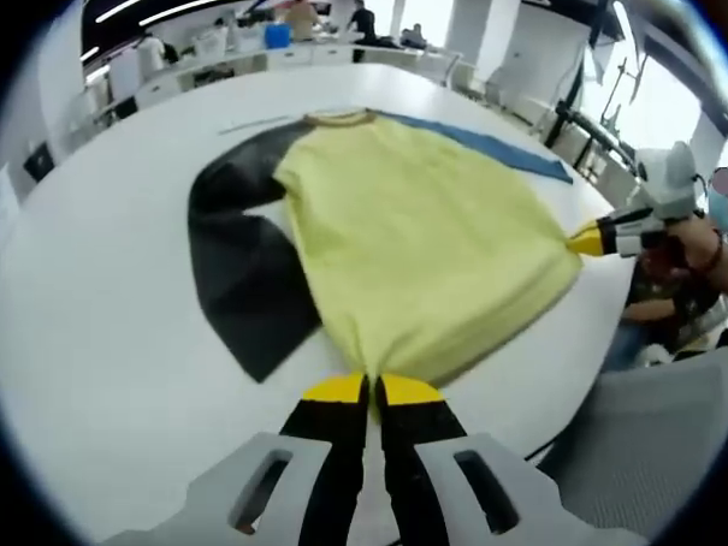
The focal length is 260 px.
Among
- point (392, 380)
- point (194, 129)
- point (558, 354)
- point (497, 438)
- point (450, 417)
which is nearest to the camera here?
point (450, 417)

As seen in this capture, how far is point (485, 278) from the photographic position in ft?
0.625

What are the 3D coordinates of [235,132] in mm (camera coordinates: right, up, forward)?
(-211, 226, 332)

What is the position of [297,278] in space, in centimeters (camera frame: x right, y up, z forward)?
(-4.9, -0.4, 18.5)

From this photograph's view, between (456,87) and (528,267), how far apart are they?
3455mm

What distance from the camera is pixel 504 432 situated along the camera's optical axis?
0.426 ft

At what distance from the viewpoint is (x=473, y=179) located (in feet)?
0.959

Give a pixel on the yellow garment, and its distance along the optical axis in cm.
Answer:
[421, 248], 20.7 cm

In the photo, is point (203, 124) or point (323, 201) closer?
point (323, 201)

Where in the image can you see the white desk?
[108,345]

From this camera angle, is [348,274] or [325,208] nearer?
[348,274]

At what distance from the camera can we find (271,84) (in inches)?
20.78

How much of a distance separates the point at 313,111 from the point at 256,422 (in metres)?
0.474

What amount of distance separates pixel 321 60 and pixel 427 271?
241.0 cm

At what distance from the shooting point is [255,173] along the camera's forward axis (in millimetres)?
235

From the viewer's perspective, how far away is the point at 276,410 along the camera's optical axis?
0.131m

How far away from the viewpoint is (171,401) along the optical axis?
119 millimetres

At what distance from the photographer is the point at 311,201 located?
22.4 cm
